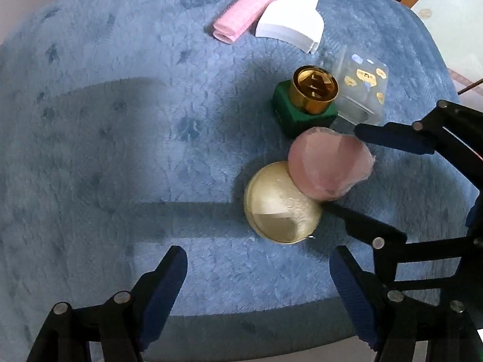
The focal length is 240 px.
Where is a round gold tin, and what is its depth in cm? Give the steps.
Position in the image: (280, 212)
Opposite edges: (254, 175), (304, 239)
Size in the image = √((304 - 254)² + (239 - 175)²) = 81 px
Physical size ≈ 5.1 cm
Depth = focal length · physical size / size in the image = 240 · 5.1 / 81 = 15.1 cm
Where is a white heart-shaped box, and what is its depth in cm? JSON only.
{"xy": [292, 21], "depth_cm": 15.5}
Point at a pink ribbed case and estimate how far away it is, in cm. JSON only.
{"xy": [248, 12], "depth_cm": 14.9}
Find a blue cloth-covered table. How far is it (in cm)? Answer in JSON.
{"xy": [103, 124], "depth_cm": 14.1}
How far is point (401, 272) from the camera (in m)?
0.17
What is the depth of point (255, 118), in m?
0.16
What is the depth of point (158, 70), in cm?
15.2
